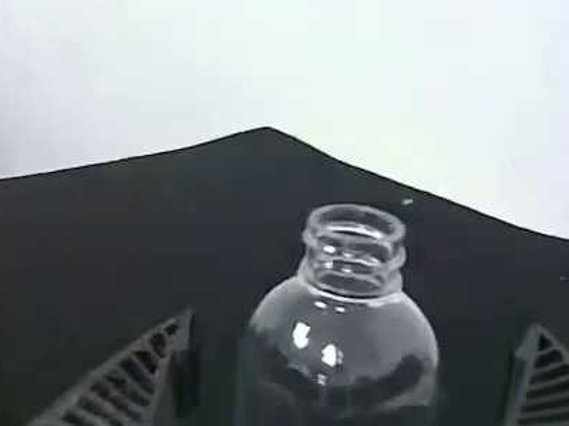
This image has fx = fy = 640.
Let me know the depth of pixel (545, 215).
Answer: Somewhere near 47.9 cm.
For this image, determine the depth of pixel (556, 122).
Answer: Close to 45.1 cm.
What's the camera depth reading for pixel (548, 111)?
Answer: It's about 45.1 cm away.
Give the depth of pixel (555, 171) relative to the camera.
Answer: Pixel (555, 171) sits about 46.3 cm away.
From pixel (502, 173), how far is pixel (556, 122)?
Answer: Estimated: 5.4 cm.
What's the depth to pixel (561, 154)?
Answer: Estimated at 45.7 cm.
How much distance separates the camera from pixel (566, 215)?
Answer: That's 47.0 cm.
